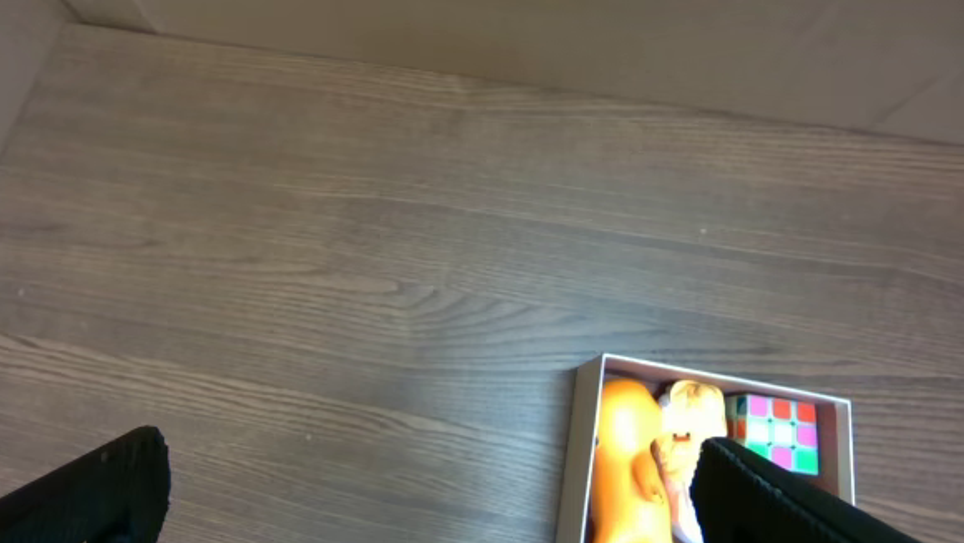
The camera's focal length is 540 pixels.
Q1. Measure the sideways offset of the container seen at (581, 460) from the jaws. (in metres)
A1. Right by 0.117 m

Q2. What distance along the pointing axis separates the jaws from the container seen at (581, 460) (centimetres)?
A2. 24.6 cm

